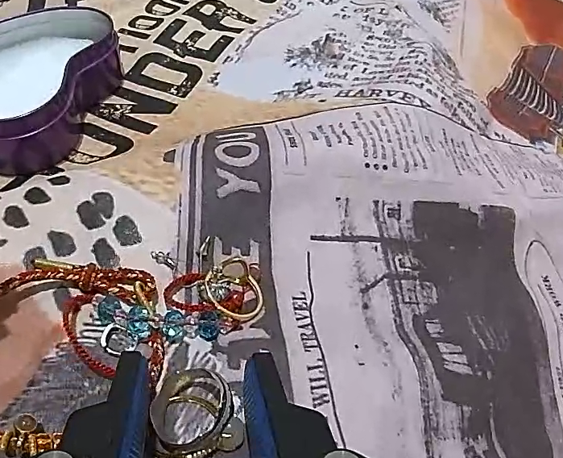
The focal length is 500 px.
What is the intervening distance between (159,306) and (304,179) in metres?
0.071

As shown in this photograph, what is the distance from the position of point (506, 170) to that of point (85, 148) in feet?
0.679

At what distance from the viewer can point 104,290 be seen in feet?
0.464

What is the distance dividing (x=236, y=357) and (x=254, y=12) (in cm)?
24.9

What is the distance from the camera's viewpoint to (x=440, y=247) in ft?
0.620

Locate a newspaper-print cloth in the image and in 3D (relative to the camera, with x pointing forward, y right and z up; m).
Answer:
(447,214), at (0.196, 0.068, 0.006)

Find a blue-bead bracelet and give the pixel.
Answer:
(161, 323)

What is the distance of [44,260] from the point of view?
14.3 centimetres

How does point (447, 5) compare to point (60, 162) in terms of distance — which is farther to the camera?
point (447, 5)

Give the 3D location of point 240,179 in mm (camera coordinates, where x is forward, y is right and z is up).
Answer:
(172, -14, 17)

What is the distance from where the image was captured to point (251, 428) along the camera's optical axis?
102 mm

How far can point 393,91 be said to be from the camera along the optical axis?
0.764 feet

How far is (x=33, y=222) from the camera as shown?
0.149 meters

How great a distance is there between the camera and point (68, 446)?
7.6 centimetres

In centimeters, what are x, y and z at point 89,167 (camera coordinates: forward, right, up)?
(17.0, -6.9, 2.3)

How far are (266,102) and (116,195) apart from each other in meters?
0.113

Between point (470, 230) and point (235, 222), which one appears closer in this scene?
point (235, 222)

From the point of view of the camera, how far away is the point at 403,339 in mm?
154
